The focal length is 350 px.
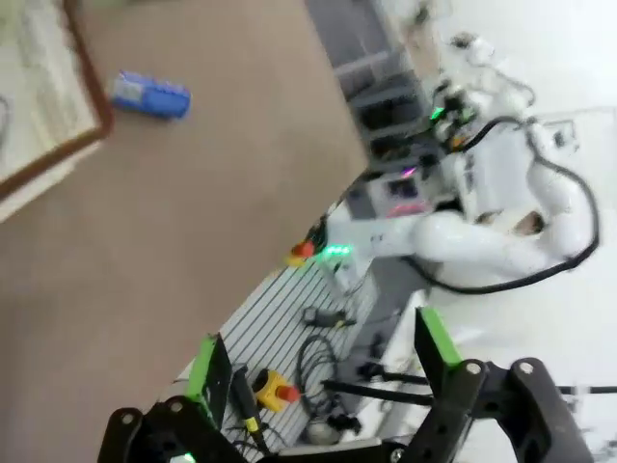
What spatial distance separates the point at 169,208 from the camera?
1.713 feet

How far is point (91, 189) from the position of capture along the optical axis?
41.8 cm

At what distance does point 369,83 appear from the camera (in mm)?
3196

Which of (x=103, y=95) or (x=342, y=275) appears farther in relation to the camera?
(x=342, y=275)

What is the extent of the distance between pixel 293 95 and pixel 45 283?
67.3cm

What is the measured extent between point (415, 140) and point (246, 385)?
2.475 metres

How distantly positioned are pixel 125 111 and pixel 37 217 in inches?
8.29

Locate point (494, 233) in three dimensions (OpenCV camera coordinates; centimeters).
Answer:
(44.9, -0.8, 76.5)

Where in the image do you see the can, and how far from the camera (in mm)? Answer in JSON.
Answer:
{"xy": [149, 95], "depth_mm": 447}

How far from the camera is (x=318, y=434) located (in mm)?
917

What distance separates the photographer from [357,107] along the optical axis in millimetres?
2839

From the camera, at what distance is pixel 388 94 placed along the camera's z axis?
2631mm

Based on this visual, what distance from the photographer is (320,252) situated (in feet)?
3.279

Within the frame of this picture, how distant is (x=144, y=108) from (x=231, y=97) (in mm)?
218

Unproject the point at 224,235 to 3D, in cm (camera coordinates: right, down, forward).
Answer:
(-15.0, -0.3, 60.7)

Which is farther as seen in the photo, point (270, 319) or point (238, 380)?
point (270, 319)

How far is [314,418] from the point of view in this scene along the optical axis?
3.095ft

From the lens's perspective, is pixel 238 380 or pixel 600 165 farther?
pixel 600 165
